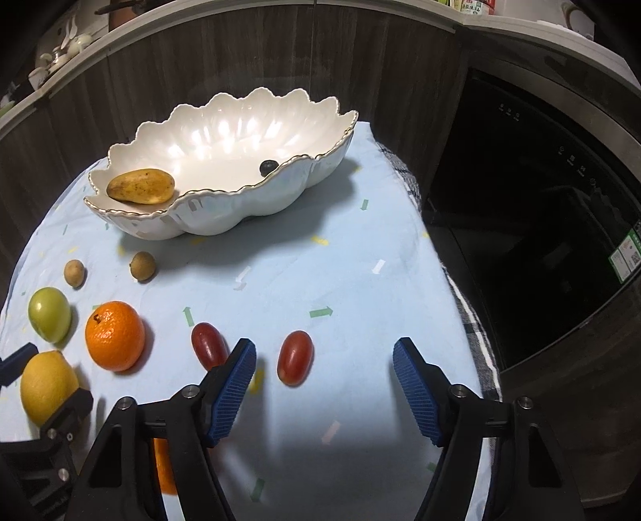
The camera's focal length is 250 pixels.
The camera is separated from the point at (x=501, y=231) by forty-three centimetres.
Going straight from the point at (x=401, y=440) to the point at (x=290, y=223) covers eighteen centimetres.
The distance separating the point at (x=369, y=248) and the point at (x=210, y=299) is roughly twelve centimetres.
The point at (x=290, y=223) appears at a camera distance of twenty centimetres.
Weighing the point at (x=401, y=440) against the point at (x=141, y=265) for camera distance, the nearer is the point at (x=401, y=440).
